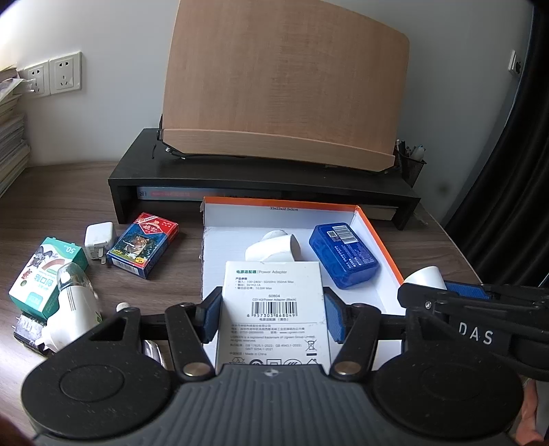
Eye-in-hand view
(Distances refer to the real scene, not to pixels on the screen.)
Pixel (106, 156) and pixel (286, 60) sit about forty-two centimetres from each other.
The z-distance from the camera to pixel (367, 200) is forty-one centimetres.
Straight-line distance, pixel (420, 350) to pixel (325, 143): thirty-six centimetres.
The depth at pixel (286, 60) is thirty-one centimetres.
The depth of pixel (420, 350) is six centimetres.
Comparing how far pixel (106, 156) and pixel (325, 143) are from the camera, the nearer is pixel (325, 143).
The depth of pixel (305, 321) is thirteen centimetres.
